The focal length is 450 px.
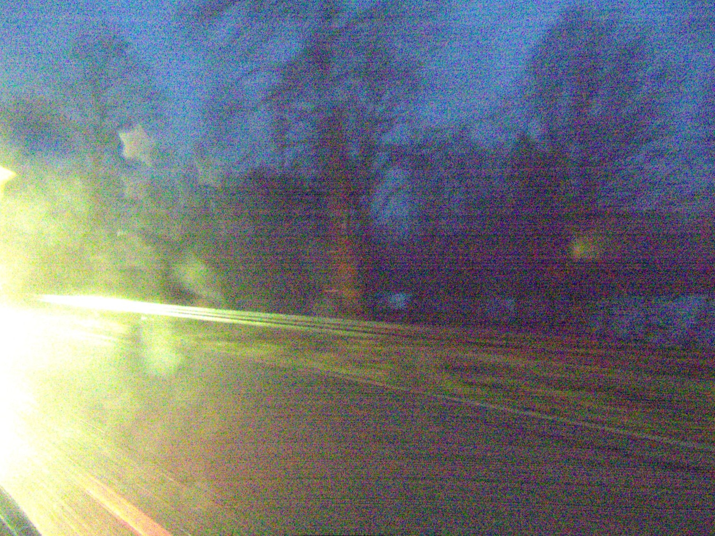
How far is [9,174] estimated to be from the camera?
47.8 meters

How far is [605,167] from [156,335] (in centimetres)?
3161

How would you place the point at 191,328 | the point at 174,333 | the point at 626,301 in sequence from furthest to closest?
the point at 626,301
the point at 191,328
the point at 174,333

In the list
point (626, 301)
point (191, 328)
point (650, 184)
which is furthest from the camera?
point (626, 301)

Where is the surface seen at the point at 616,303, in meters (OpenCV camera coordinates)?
(21.31, 2.89, 37.59)

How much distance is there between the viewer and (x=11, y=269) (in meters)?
52.2

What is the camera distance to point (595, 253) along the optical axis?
107 feet

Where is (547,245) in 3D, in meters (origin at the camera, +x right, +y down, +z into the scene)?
(16.24, -1.89, 38.76)

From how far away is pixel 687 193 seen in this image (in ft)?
110

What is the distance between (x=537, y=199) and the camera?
34267 mm

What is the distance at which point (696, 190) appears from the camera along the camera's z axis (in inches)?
1312

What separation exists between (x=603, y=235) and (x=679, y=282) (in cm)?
1341

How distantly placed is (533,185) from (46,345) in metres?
37.8

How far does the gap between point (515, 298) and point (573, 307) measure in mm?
19188

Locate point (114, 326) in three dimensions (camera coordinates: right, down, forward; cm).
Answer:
(-701, 165, 1262)

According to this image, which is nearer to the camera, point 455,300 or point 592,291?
point 592,291

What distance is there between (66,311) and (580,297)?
103 ft

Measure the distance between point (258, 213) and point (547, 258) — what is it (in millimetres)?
29447

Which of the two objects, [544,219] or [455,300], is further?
[455,300]

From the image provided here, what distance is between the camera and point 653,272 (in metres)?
30.5

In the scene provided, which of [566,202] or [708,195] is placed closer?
[566,202]

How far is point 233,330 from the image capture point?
11.7 m

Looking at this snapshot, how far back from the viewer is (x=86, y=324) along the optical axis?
14.1 m
